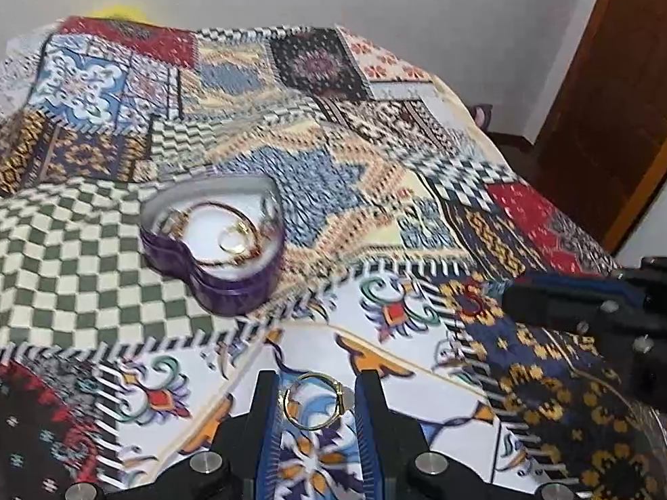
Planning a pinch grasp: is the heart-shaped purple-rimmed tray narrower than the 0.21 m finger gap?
Yep
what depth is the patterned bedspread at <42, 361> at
0.196 m
